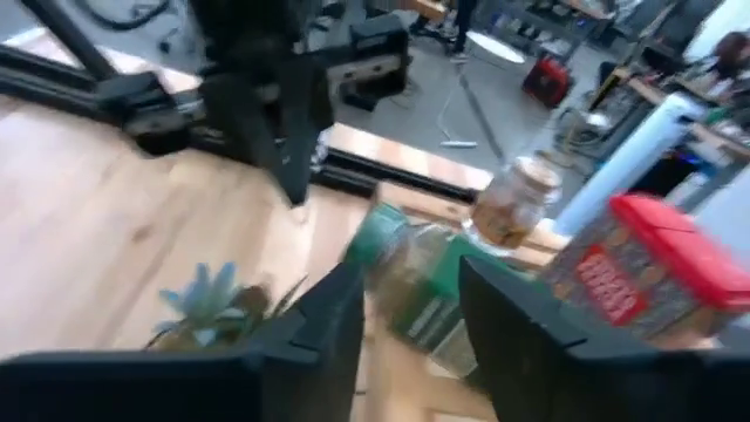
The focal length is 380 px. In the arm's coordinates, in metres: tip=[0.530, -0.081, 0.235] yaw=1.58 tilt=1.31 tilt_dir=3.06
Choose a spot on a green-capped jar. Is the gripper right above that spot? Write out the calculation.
Green-capped jar: at (403, 276)
Going straight down, the gripper lands: below the picture
Error right in the picture ≈ 0.014 m
Error up in the picture ≈ 0.034 m
Picture right, in the arm's axes = (cos(yaw), sin(yaw)) = (cos(1.58), sin(1.58)) = (-0.009, 1.000)
Picture up, in the arm's axes = (-sin(yaw), cos(yaw)) = (-1.000, -0.009)
Move = error right × picture right + error up × picture up = 0.014 × (-0.009, 1.000) + 0.034 × (-1.000, -0.009) = (-0.034, 0.014) m
Target = tip + move = (0.530, -0.081) + (-0.034, 0.014) = (0.496, -0.067) m
Distance to move = √((-0.034)² + 0.014²) = 0.037 m
Lined up (within 0.02 m)? 0.037 ≥ 0.02, so no
